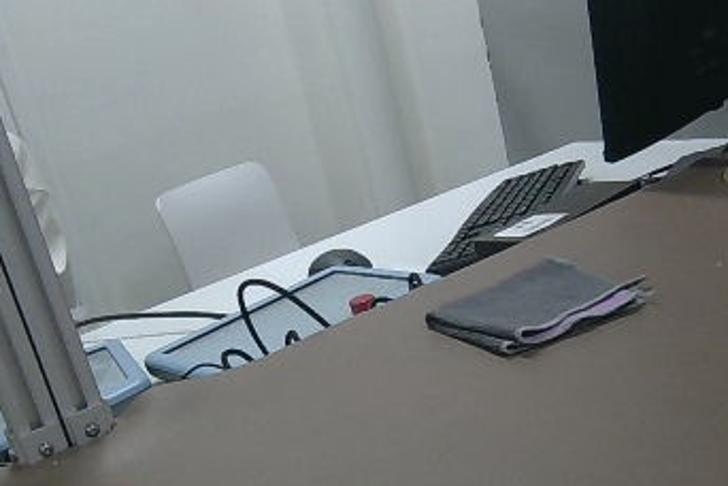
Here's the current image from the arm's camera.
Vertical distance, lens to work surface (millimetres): 248
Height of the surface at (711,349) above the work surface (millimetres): 0
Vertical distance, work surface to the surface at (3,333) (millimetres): 92
